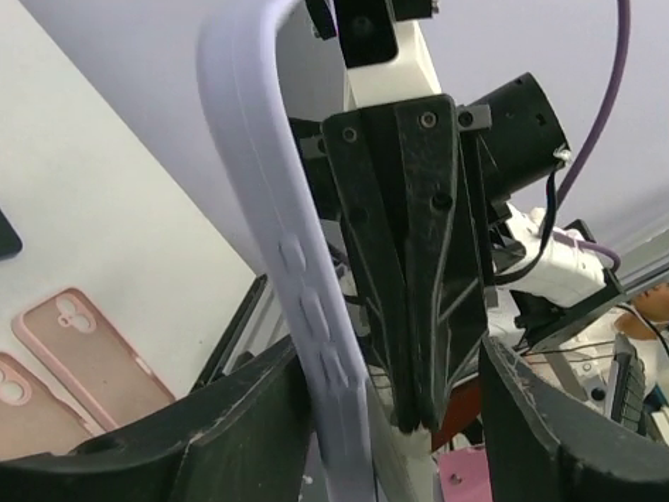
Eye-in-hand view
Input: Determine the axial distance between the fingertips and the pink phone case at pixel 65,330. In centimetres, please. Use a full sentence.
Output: Only counting the approach direction, the pink phone case at pixel 65,330 is forward of the fingertip plane by 17.8 cm.
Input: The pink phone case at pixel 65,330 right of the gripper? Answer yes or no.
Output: No.
